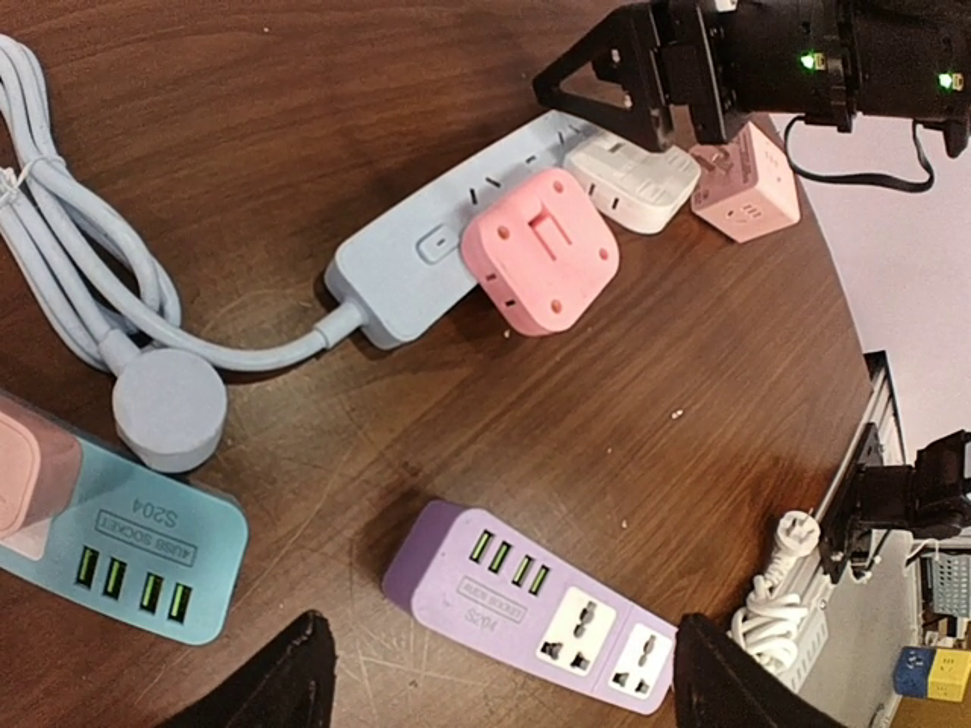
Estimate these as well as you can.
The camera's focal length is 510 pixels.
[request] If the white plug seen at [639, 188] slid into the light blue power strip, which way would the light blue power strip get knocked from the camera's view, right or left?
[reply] left
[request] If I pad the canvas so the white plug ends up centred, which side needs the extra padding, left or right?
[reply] right
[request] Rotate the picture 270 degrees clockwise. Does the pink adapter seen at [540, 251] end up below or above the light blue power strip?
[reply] above
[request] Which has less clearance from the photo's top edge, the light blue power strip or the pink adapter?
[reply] the pink adapter
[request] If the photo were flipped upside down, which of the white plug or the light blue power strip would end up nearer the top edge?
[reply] the light blue power strip
